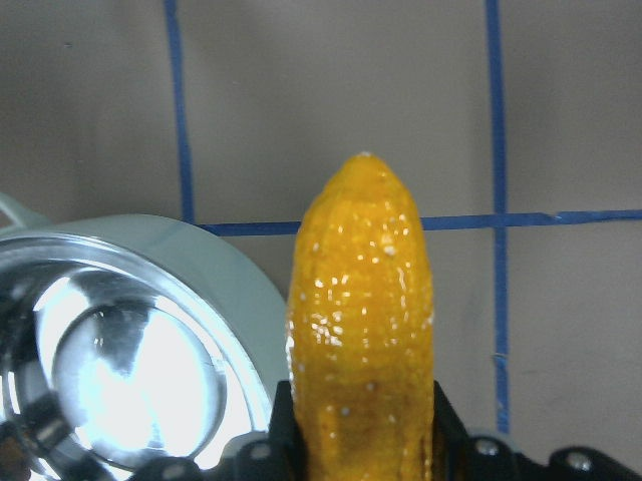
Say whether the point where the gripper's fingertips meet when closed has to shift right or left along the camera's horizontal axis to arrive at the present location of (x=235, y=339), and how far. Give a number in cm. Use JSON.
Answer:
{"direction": "left", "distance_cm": 5.6}

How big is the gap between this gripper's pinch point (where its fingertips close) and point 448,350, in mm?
214

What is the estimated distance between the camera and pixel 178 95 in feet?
1.177

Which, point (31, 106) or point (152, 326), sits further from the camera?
point (31, 106)

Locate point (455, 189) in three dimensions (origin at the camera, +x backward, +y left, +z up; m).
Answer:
(-0.345, -0.096, 0.035)

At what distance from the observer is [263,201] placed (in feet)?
1.178

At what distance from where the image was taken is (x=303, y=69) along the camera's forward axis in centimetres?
34.8

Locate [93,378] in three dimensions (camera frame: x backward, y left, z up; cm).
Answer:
(-31.6, 15.9, -9.6)

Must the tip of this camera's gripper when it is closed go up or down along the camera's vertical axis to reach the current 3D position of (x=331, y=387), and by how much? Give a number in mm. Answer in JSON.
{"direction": "up", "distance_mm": 22}

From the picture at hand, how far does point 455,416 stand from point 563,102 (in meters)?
0.283

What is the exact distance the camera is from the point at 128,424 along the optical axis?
0.318 meters

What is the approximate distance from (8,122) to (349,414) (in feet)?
1.288

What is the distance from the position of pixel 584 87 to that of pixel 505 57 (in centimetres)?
6.0

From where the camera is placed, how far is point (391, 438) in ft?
0.396

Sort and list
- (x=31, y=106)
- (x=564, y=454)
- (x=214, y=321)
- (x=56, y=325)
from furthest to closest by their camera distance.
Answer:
1. (x=31, y=106)
2. (x=56, y=325)
3. (x=214, y=321)
4. (x=564, y=454)

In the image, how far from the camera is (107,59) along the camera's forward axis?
361 millimetres

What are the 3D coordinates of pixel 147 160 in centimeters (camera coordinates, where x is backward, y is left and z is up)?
(-36.6, 14.1, 6.1)

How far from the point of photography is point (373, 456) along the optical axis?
0.120 metres

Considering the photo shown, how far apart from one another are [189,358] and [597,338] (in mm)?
296

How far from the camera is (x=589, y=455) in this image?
10.5 cm

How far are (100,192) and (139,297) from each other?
11.6cm

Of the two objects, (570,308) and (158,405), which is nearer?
(158,405)

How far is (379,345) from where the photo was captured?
0.385 ft

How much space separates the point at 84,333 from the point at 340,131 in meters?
0.229

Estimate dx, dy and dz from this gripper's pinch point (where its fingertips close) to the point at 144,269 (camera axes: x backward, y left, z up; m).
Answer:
(-0.070, 0.101, 0.044)

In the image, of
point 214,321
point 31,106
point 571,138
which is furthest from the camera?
point 31,106

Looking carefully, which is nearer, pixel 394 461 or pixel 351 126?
pixel 394 461
